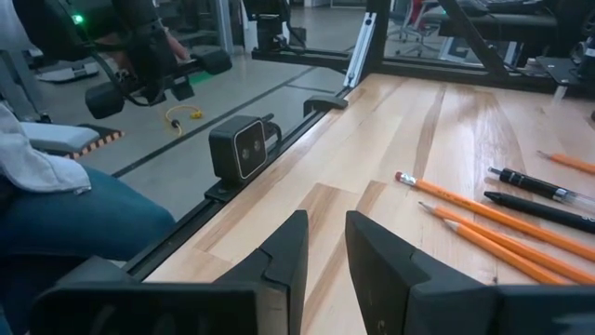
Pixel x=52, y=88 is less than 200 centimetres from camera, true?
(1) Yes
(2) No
2

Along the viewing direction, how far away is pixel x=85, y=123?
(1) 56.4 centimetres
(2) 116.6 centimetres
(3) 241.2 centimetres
3

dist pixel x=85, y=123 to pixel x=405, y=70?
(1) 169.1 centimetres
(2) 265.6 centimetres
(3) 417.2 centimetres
2

